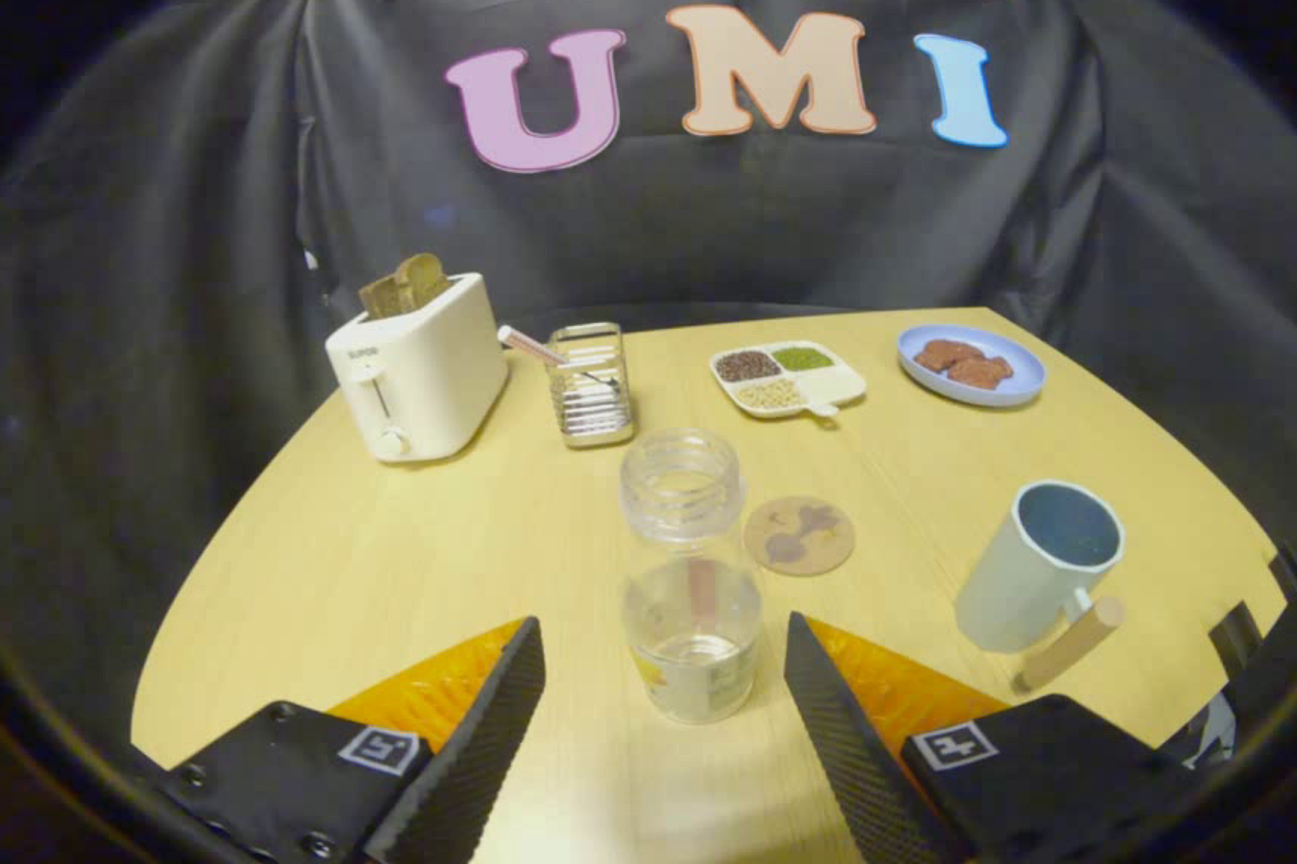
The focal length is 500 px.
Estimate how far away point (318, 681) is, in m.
0.232
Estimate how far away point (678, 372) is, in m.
0.572
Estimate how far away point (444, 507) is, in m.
0.393
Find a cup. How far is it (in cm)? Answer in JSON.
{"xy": [1038, 567], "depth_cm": 19.9}
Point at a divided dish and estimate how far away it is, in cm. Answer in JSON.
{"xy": [790, 376], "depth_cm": 51.6}
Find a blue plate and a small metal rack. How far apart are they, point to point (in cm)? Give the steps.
Blue plate: at (971, 364), depth ≈ 53.4 cm
Small metal rack: at (590, 385), depth ≈ 44.4 cm
Offset across the image ≈ 44.5 cm
Depth offset = 53.4 − 44.4 = 9.0 cm
Straight-line distance = √(offset across the image² + depth offset²) = √(44.5² + 9.0²) = 45.4 cm
